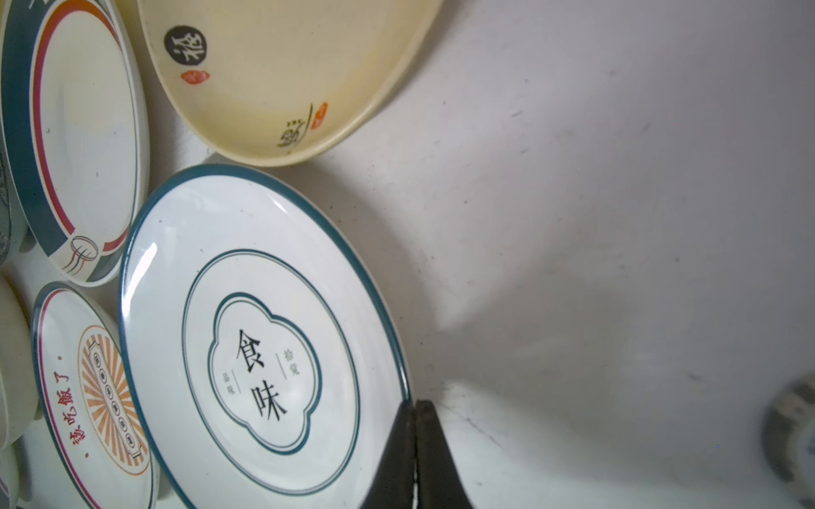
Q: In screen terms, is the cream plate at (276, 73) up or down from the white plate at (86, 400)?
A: up
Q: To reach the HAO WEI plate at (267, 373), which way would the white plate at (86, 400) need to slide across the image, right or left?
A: right
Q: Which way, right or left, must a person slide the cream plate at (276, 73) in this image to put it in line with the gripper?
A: right
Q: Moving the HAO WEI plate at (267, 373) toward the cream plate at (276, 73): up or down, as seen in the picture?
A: up
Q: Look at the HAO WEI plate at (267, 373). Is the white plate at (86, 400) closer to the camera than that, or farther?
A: farther
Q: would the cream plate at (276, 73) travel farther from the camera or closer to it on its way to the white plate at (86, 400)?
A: farther
